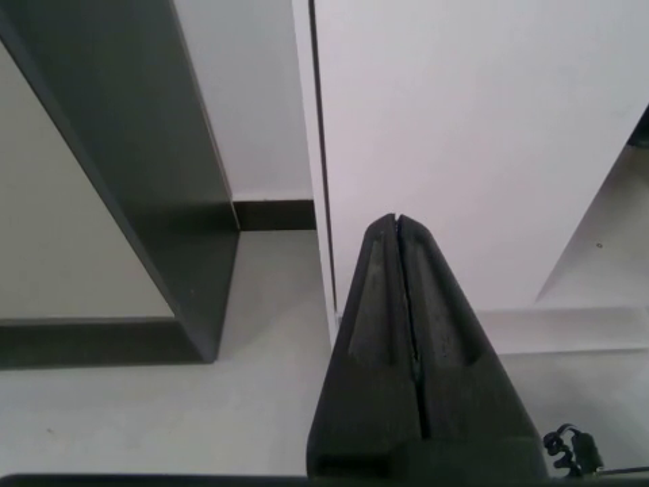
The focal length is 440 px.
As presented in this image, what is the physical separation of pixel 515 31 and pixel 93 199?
15.95 inches

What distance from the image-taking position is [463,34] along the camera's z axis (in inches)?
12.53

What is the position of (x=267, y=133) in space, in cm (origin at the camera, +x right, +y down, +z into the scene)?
(-9.3, -18.2, 74.3)

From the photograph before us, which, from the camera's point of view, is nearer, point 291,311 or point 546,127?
point 546,127

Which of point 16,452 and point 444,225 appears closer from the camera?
point 444,225

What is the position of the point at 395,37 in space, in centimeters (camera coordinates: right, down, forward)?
(5.3, -15.2, 32.3)

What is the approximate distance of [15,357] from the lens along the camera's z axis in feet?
2.425

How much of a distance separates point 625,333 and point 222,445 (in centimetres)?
65.6

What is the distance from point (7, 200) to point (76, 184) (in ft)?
0.244

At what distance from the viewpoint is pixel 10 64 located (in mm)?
343

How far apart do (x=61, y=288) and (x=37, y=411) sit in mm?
269

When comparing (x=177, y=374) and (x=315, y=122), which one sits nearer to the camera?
(x=315, y=122)

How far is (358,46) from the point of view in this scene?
329mm

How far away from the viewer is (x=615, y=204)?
26.39 inches

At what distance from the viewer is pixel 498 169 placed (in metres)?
0.414

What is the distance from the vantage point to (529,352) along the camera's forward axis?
2.235 feet

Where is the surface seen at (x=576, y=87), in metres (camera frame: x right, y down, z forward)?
(0.207, -0.128, 0.346)

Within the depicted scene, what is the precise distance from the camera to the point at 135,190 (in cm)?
49.2

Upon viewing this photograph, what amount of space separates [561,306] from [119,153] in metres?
0.576

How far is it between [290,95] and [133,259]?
13.38 inches

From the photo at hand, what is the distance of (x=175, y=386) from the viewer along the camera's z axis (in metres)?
0.709
